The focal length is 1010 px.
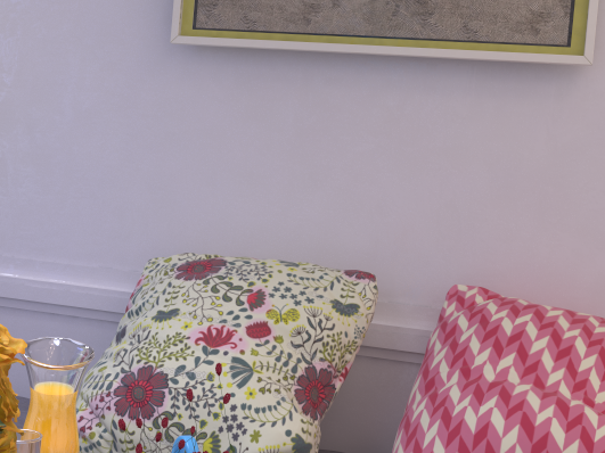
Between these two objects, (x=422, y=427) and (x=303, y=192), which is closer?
(x=422, y=427)

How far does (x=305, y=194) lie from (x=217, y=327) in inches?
18.8

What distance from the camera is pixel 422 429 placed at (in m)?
1.96

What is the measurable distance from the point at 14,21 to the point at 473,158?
4.03ft

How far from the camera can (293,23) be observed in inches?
92.4

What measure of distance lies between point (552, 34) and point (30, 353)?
1.48 meters

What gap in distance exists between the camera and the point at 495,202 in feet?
7.61

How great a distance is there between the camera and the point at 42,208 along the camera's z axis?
2.58 metres

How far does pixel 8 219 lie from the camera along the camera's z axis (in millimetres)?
2606

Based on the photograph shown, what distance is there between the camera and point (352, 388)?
241 centimetres

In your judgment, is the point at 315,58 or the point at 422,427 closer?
the point at 422,427

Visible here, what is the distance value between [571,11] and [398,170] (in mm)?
515

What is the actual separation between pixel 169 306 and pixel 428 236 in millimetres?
629

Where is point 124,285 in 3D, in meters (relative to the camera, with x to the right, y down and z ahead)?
(-0.45, 0.15, 2.53)

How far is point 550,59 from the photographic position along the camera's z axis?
2216 millimetres

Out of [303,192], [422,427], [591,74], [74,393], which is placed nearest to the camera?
[74,393]

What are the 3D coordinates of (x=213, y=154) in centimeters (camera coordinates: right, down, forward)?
(-22, -18, 247)

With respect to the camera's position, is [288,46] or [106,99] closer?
[288,46]

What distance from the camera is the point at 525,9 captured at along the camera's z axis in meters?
2.23

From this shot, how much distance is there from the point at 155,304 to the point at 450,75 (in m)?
0.85

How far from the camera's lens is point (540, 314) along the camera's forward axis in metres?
2.08

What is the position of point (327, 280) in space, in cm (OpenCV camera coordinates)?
(5, 12, 221)

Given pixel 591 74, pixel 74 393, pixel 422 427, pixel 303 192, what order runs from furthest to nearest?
pixel 303 192, pixel 591 74, pixel 422 427, pixel 74 393
